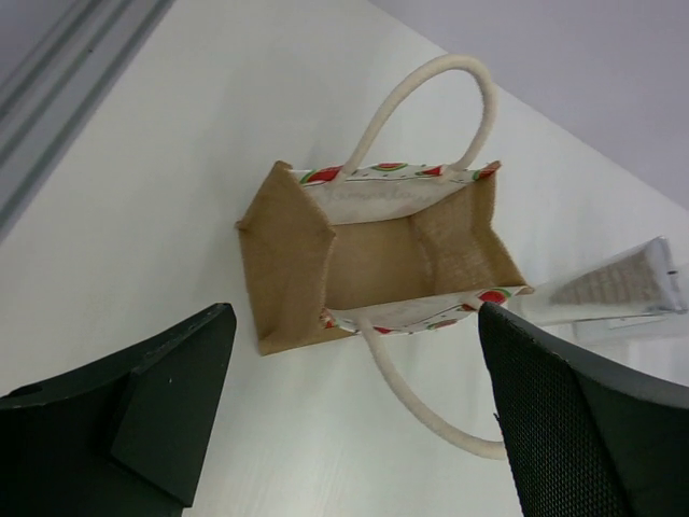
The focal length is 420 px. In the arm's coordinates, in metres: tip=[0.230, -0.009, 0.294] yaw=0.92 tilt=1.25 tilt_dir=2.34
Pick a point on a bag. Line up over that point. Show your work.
Bag: pixel (381, 248)
Going straight down, the gripper lands at: (235, 375)
Error right in the image ≈ 0.152 m
Error up in the image ≈ 0.149 m
Image right, in the arm's axes = (cos(yaw), sin(yaw)) = (cos(0.92), sin(0.92)) = (0.606, 0.796)
Image up, in the arm's axes = (-sin(yaw), cos(yaw)) = (-0.796, 0.606)
Move = error right · image right + error up · image up = 0.152 · (0.606, 0.796) + 0.149 · (-0.796, 0.606) = (-0.026, 0.211) m
New position = tip + move = (0.230, -0.009) + (-0.026, 0.211) = (0.204, 0.202) m
Length of the move = √((-0.026)² + 0.211²) = 0.213 m
Lined up before the move (within 0.02 m)? 0.213 ≥ 0.02, so no
